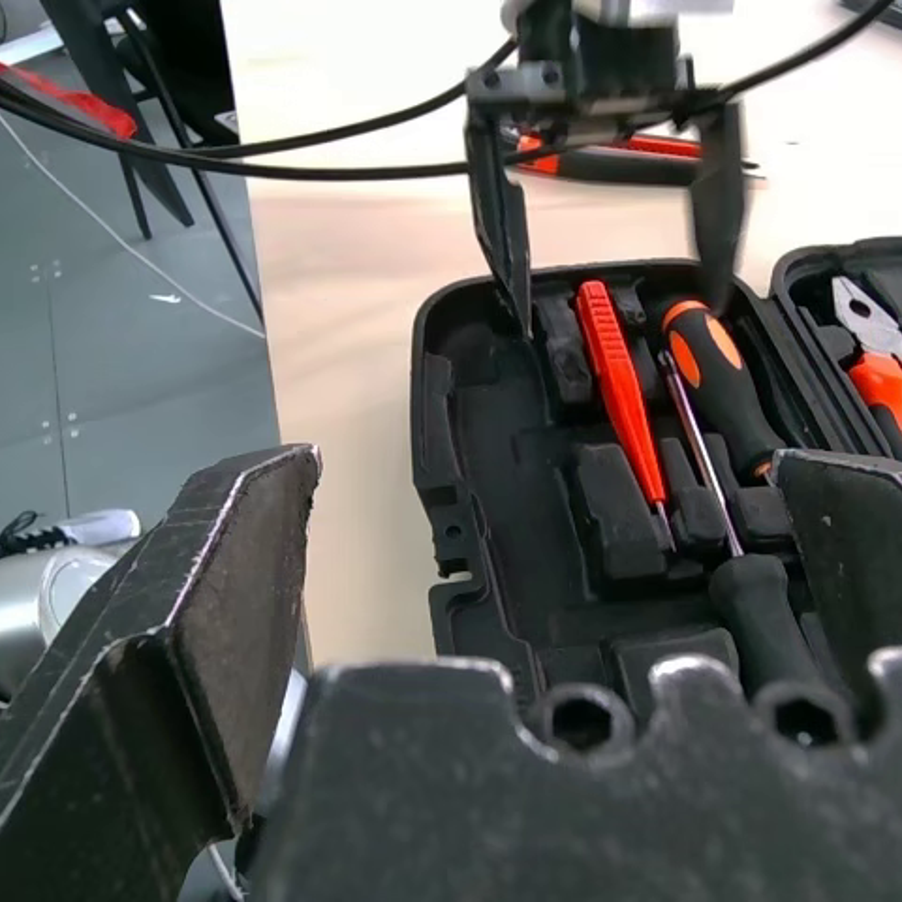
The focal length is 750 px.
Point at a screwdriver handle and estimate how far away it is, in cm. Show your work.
Location: (715, 371)
Opposite edges: (692, 402), (749, 374)
Apparent size = sqrt((749 - 692)**2 + (402 - 374)**2) = 64 px
Actual size ~ 2.3 cm
Depth = focal length * actual size / apparent size = 750 * 2.3 / 64 = 27.0 cm
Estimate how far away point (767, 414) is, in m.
0.275
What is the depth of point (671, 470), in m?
0.256
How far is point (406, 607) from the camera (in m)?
0.245
